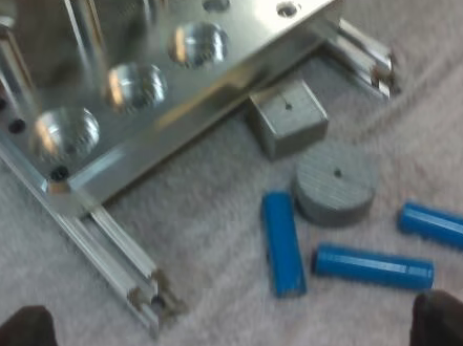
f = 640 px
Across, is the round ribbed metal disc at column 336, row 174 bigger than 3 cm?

Yep

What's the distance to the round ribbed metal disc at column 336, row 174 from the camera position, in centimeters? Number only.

37.1

